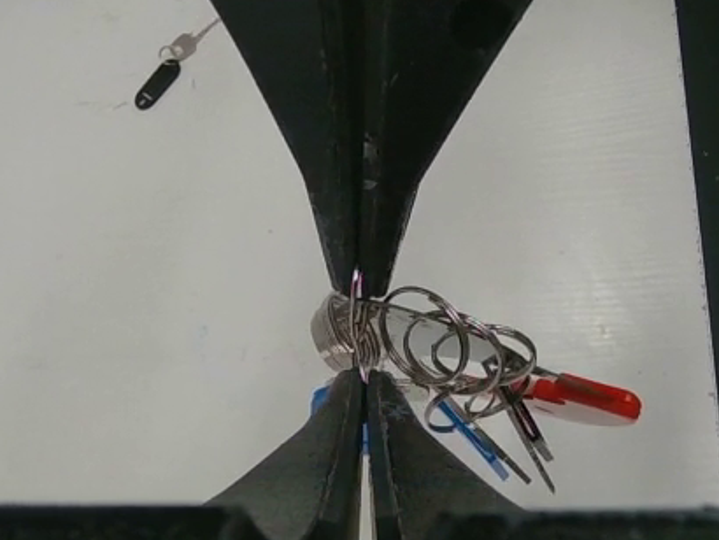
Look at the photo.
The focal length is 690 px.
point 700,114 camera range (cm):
38.4
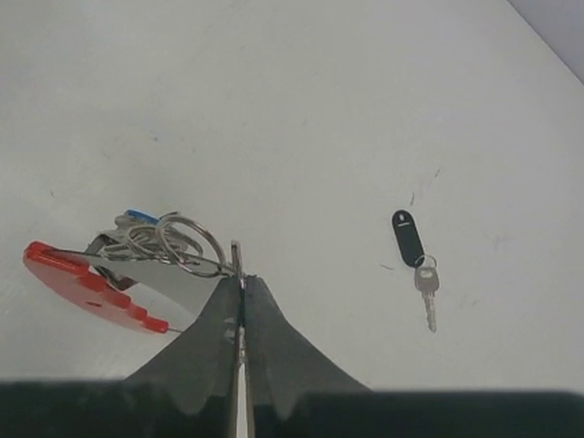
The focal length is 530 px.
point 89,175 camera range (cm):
32.9
